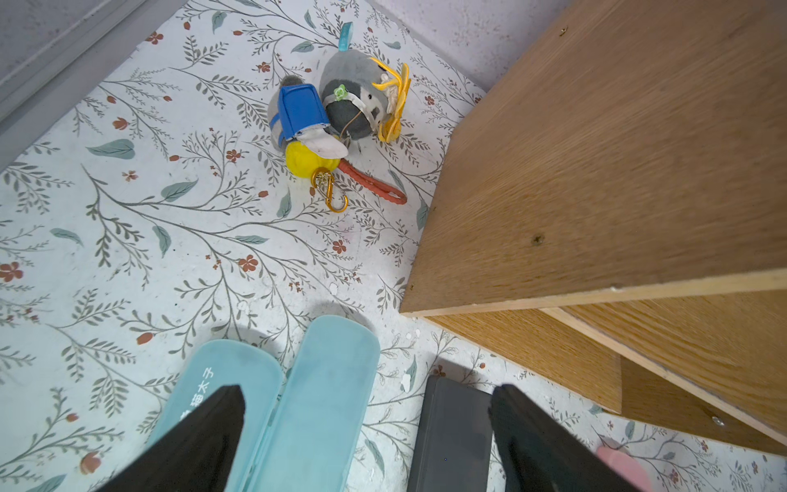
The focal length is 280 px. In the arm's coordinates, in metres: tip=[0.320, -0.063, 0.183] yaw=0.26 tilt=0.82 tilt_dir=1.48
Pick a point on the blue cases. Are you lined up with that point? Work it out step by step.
Blue cases: pixel (324, 384)
Spot straight below the gripper: (313, 359)
Gap right in the image ≈ 0.010 m
Gap up in the image ≈ -0.019 m
Image right, in the arm's axes = (cos(yaw), sin(yaw)) = (cos(0.26), sin(0.26)) = (0.966, 0.257)
Image up, in the arm's axes = (-sin(yaw), cos(yaw)) = (-0.257, 0.966)
Move = gap right × image right + gap up × image up = 0.010 × (0.966, 0.257) + (-0.019) × (-0.257, 0.966) = (0.015, -0.016) m
Target = tip + move = (0.320, -0.063) + (0.015, -0.016) = (0.335, -0.079) m
Distance to move = √(0.015² + (-0.016)²) = 0.022 m
Lined up (within 0.02 m)? 0.022 ≥ 0.02, so no
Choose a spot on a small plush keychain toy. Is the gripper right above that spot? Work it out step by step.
Small plush keychain toy: pixel (341, 107)
Spot straight below the gripper: (313, 359)
Gap right in the image ≈ 0.011 m
Gap up in the image ≈ 0.221 m
Image right, in the arm's axes = (cos(yaw), sin(yaw)) = (cos(0.26), sin(0.26)) = (0.966, 0.257)
Image up, in the arm's axes = (-sin(yaw), cos(yaw)) = (-0.257, 0.966)
Move = gap right × image right + gap up × image up = 0.011 × (0.966, 0.257) + 0.221 × (-0.257, 0.966) = (-0.046, 0.216) m
Target = tip + move = (0.320, -0.063) + (-0.046, 0.216) = (0.274, 0.153) m
Distance to move = √((-0.046)² + 0.216²) = 0.221 m
Lined up (within 0.02 m)? 0.221 ≥ 0.02, so no
